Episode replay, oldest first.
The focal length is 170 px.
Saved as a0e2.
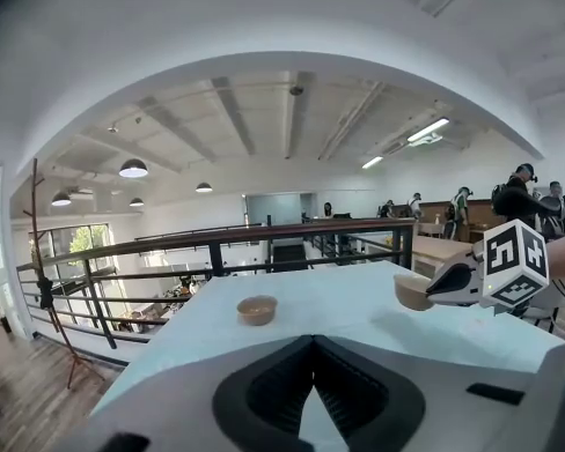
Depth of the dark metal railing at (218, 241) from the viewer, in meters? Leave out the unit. 1.02
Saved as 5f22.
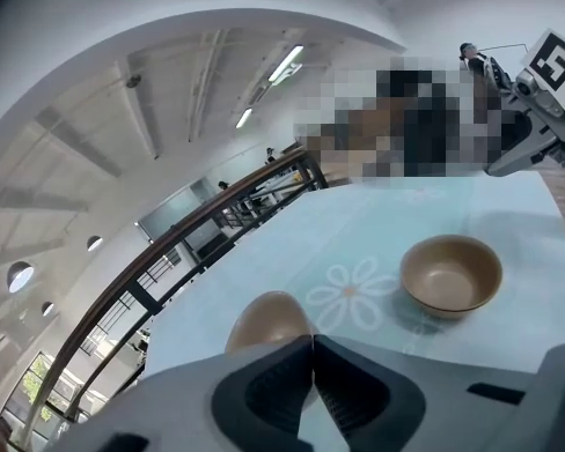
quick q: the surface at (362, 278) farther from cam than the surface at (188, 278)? No
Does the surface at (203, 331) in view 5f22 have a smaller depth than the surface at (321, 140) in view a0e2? Yes
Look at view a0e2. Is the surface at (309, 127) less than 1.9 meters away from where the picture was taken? No
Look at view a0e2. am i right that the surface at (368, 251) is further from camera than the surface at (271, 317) Yes
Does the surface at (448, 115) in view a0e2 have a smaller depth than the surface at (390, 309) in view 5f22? No
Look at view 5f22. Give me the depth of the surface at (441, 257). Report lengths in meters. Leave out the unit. 0.17
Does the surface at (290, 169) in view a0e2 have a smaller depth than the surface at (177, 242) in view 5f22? No
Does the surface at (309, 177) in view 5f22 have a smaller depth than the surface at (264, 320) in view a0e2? No
